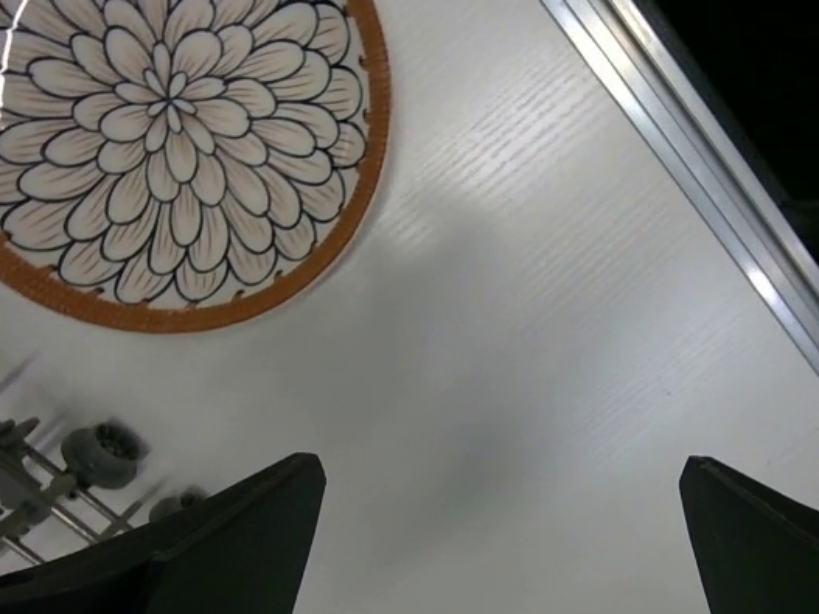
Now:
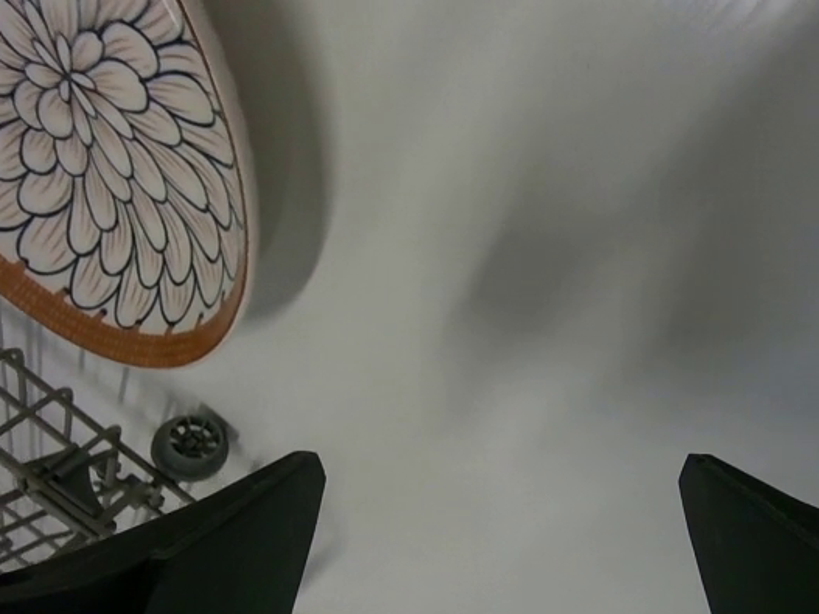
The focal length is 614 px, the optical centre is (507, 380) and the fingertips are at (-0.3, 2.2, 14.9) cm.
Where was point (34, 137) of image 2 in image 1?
[79, 135]
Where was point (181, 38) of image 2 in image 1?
[309, 100]
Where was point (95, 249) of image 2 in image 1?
[97, 237]
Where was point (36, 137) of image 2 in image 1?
[81, 136]
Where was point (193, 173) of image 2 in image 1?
[263, 187]
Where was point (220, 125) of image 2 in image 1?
[320, 157]
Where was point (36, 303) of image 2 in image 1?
[14, 273]
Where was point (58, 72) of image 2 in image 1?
[159, 95]
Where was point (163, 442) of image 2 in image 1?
[90, 442]
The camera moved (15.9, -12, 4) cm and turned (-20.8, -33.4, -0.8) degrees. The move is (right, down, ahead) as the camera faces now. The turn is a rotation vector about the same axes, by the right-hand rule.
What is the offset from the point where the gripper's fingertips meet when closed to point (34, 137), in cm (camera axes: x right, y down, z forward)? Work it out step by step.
Match in image 1: (79, 135)
Lens distortion: small
Corrected for the turn = (79, 135) rotated by (20.8, 33.4, 0.8) degrees = (460, -96)
Disparity in x = 460 - 34 = 426 px
Pixels from centre = 460 - 507 = -47 px
Depth = (focal length * move right - pixels from centre * move ahead) / disparity = (614 * 15.9 - (-47) * 4) / 426 = (9762.6 - (-188)) / 426 = 9950.6 / 426 = 23.4 cm
Right of the camera: about -18.3 cm
Down from the camera: about -9.4 cm
Offset = (right, down, depth) - fingertips = (-18.3, -9.4, 23.4) - (-0.3, 2.2, 14.9) = (-18.0, -11.6, 8.5) cm
Between the fingers? no
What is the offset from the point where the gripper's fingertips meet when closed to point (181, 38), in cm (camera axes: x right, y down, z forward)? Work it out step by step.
Match in image 1: (309, 100)
Lens distortion: small
Corrected for the turn = (309, 100) rotated by (20.8, 33.4, 0.8) degrees = (686, -237)
Disparity in x = 686 - 181 = 505 px
Pixels from centre = 686 - 507 = 179 px
Depth = (focal length * move right - pixels from centre * move ahead) / disparity = (614 * 15.9 - 179 * 4) / 505 = (9762.6 - 716) / 505 = 9046.6 / 505 = 17.9 cm
Right of the camera: about -9.7 cm
Down from the camera: about -10.1 cm
Offset = (right, down, depth) - fingertips = (-9.7, -10.1, 17.9) - (-0.3, 2.2, 14.9) = (-9.4, -12.3, 3.0) cm
Between the fingers? no
